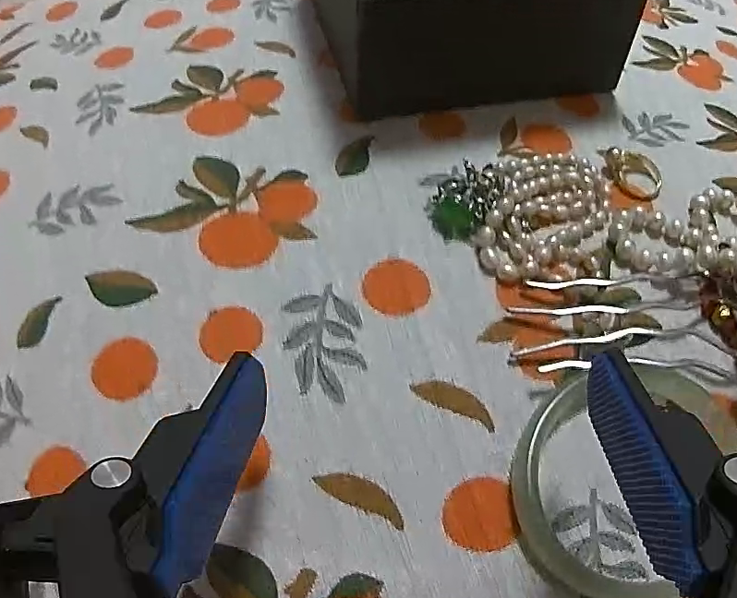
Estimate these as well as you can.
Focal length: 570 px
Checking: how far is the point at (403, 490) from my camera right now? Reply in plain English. Looks like 5.6 inches.
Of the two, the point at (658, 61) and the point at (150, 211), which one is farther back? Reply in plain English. Looks like the point at (658, 61).
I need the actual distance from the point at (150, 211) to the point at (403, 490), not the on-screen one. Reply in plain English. Roughly 5.0 inches.
